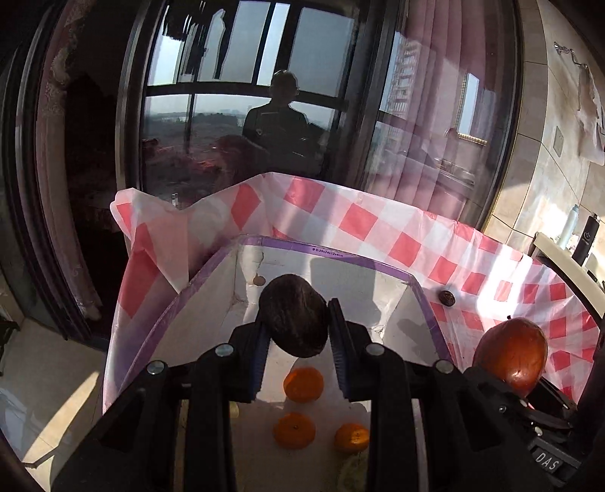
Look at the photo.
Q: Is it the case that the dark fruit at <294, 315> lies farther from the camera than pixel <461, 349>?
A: No
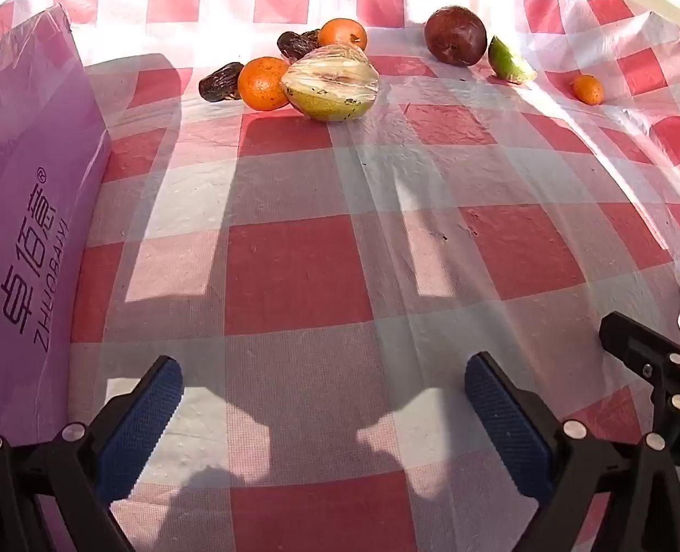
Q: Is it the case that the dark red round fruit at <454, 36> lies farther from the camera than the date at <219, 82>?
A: Yes
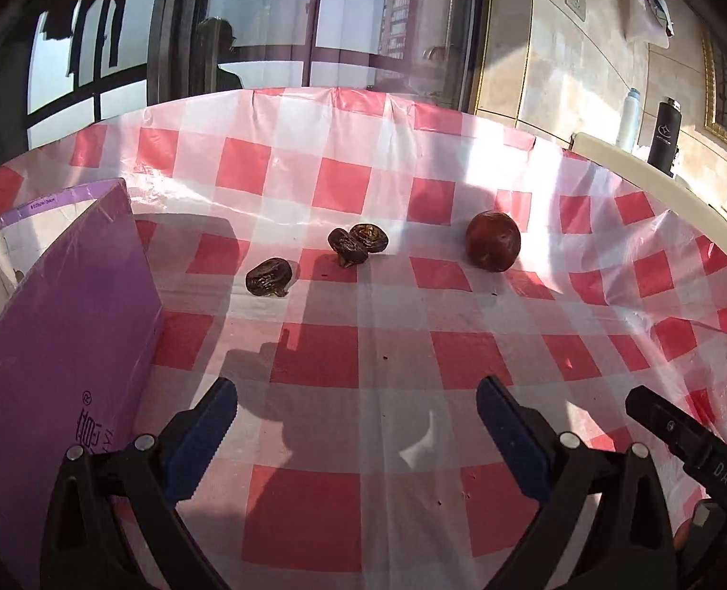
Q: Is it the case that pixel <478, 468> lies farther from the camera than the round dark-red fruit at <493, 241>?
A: No
